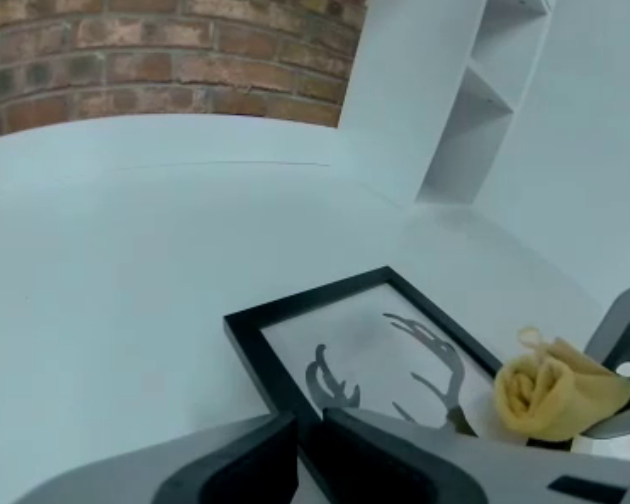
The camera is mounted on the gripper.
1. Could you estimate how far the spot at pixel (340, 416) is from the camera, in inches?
I'd say 3.5 inches.
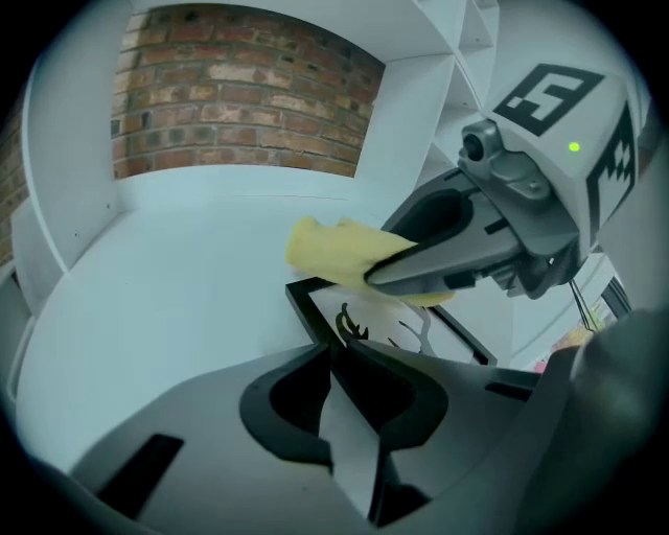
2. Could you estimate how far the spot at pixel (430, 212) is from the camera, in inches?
I'd say 4.3 inches.
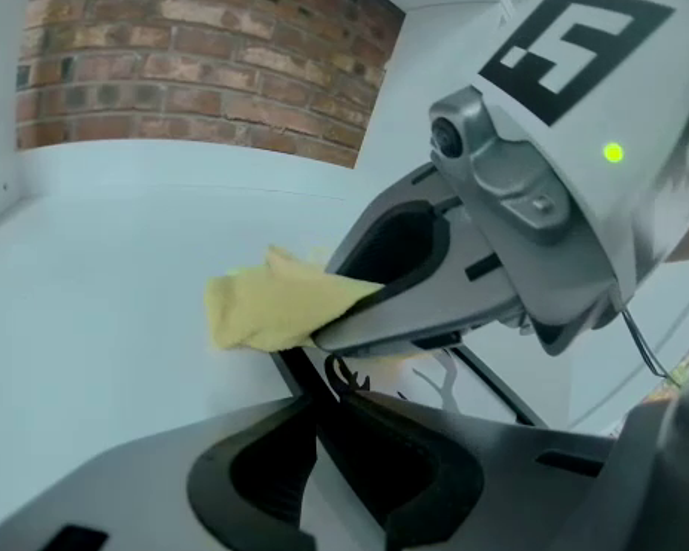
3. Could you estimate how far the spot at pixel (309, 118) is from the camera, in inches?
I'd say 18.6 inches.
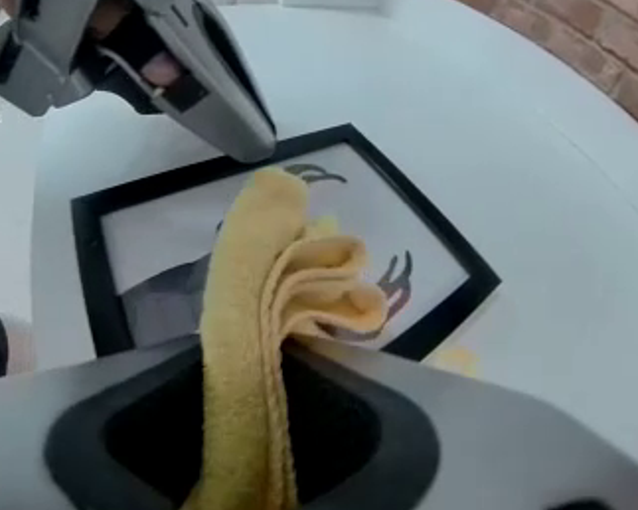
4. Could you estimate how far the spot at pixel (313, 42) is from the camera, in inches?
I'd say 12.8 inches.
